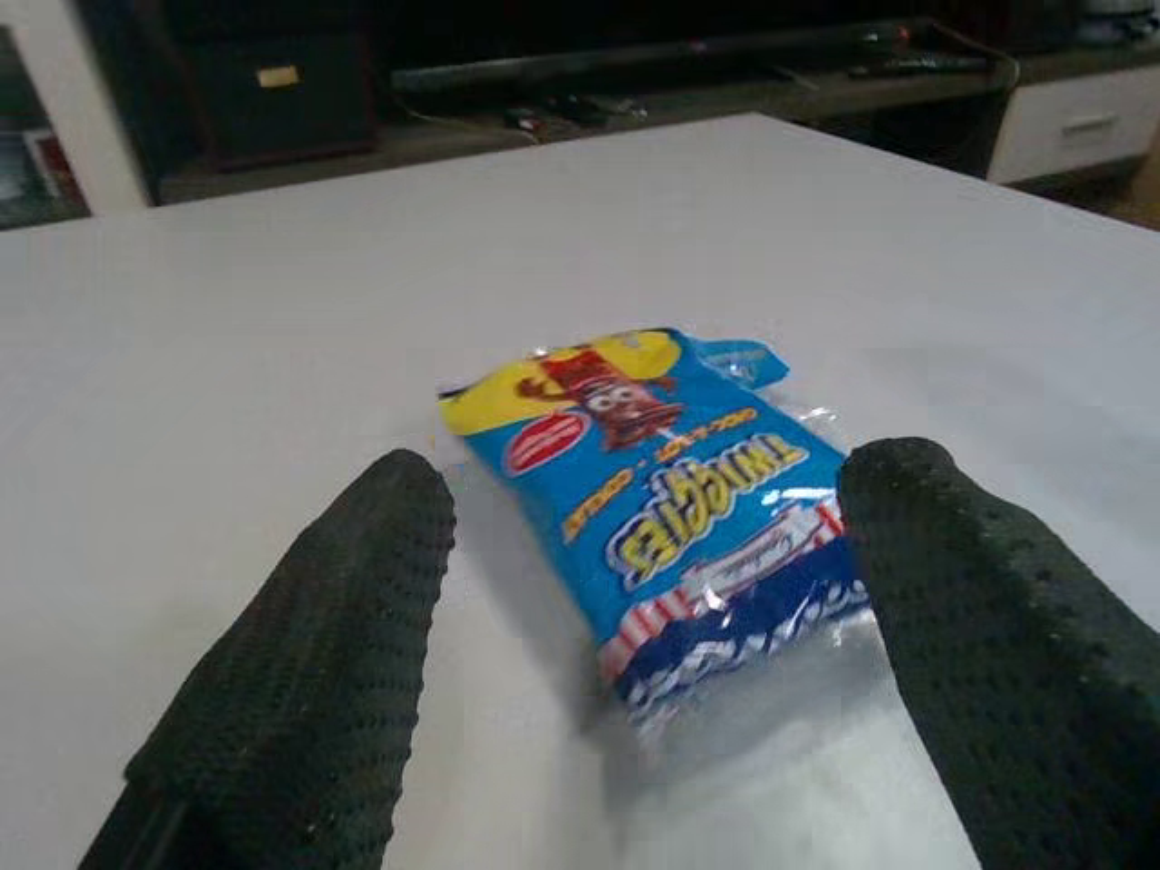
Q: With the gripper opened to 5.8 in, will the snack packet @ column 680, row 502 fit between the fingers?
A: yes
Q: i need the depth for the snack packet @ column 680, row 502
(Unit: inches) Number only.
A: 8.1
